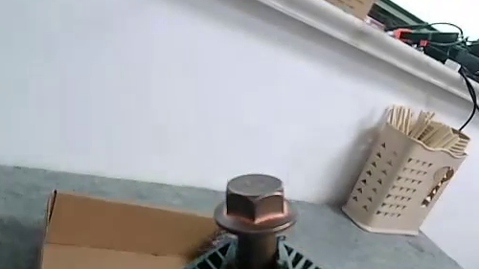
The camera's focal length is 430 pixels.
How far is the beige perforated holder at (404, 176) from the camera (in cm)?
63.8
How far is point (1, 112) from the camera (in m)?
0.400
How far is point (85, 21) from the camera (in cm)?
39.2
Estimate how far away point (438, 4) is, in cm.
103.5
